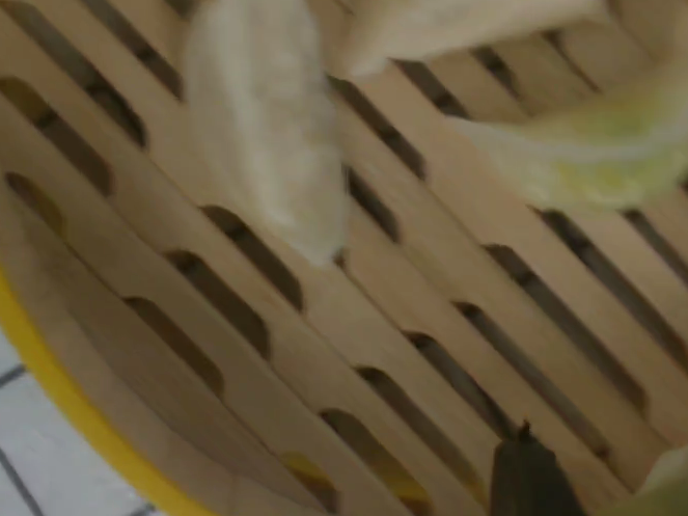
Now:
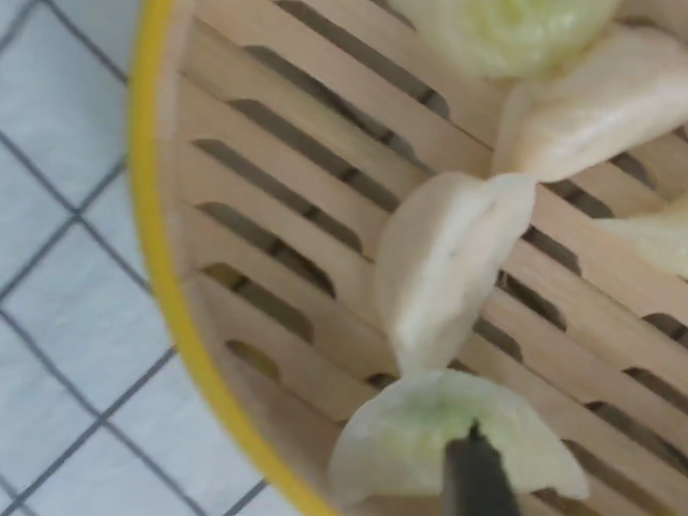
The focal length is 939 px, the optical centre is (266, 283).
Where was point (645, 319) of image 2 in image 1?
[488, 249]
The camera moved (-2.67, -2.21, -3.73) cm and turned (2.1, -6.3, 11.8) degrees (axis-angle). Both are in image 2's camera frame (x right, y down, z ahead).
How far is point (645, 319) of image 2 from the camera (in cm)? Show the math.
Match in image 1: (488, 249)
Lens distortion: small
With the camera's turn undone = (488, 249) rotated by (-2.1, 6.3, -11.8) degrees = (591, 226)
Parallax in y = 226 - 319 = -93 px
Pixels from centre = 226 - 283 = -57 px
Depth = (focal length · move down - pixels from centre · move ahead) / parallax = (939 · (-2.21) - (-57) · (-3.73)) / (-93) = (-2075.19 - 212.61) / (-93) = -2287.8 / (-93) = 24.6 cm
